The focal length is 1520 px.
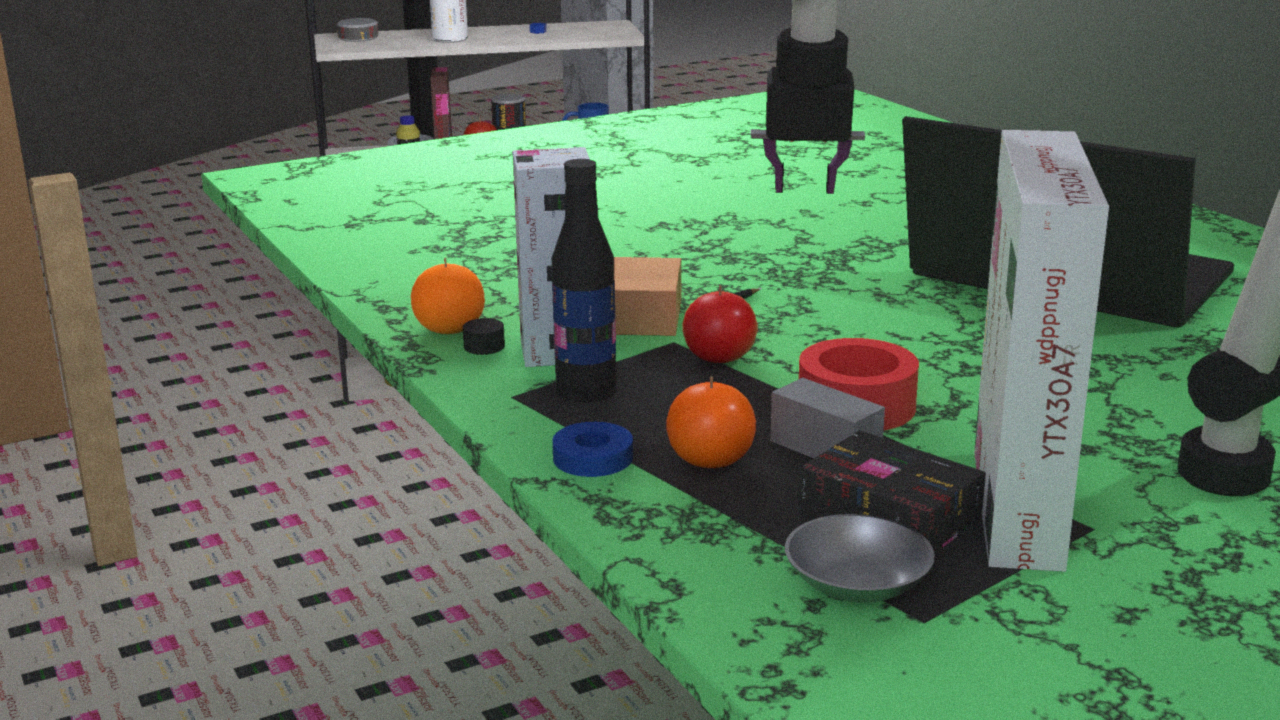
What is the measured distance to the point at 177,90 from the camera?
16.809ft

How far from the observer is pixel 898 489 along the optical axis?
1216 millimetres

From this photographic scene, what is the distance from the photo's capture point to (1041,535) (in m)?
1.171

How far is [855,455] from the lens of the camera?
50.05 inches

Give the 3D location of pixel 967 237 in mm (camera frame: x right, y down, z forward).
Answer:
(370, -139, 1722)

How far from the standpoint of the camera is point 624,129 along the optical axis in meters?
2.418

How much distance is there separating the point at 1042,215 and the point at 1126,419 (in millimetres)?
428

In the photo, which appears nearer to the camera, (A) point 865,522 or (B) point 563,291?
(A) point 865,522

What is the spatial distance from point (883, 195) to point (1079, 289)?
1009 millimetres

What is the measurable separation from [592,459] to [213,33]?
4290 mm

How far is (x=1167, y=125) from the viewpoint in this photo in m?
2.046

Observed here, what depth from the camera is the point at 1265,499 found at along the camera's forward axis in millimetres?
1286

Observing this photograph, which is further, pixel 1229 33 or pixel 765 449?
pixel 1229 33

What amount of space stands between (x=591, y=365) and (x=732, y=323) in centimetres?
15.7

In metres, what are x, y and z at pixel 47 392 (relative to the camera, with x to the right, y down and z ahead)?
(-1.247, 0.068, 3.205)

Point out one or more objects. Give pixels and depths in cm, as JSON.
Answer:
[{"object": "box", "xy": [1038, 345], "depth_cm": 111.1}, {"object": "block", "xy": [820, 417], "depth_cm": 134.2}]

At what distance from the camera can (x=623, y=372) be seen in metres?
1.541

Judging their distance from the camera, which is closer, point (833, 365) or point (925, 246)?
point (833, 365)
